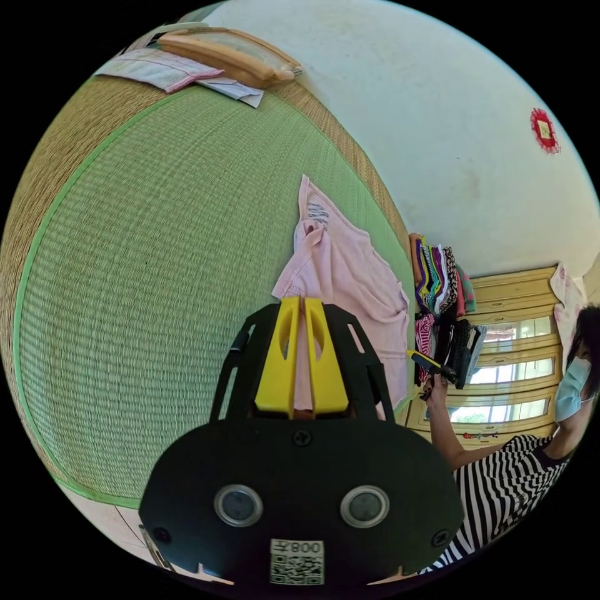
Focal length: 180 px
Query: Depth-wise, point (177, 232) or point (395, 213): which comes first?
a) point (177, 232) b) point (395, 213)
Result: a) point (177, 232)
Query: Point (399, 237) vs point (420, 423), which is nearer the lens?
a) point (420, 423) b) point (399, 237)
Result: b) point (399, 237)
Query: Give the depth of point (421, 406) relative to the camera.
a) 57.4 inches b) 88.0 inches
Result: a) 57.4 inches
